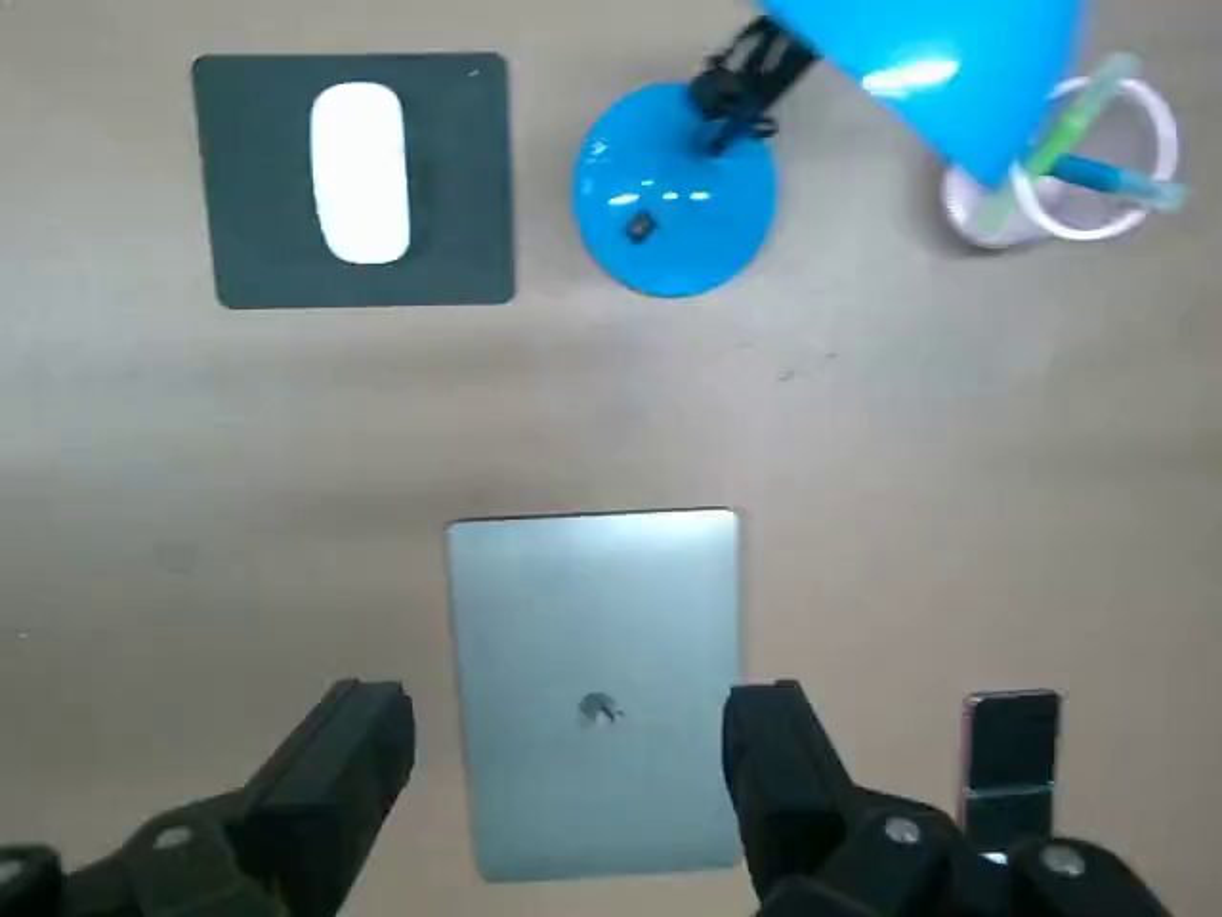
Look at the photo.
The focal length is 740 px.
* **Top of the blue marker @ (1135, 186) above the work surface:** 110 mm
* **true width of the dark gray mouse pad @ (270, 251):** 206 mm
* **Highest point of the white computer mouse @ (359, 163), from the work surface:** 30 mm
